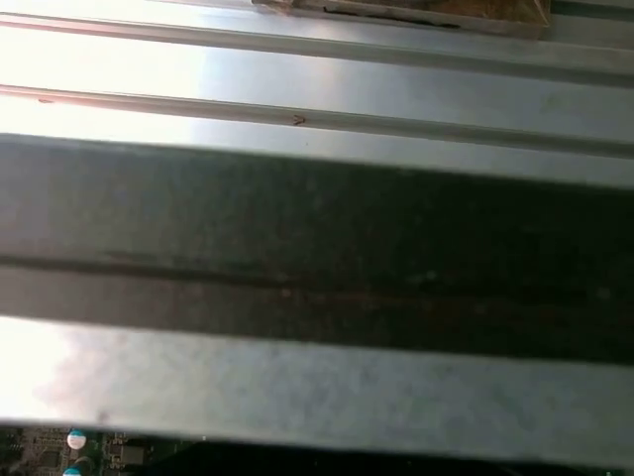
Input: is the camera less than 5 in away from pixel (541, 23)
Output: no
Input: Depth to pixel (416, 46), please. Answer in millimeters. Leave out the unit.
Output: 212
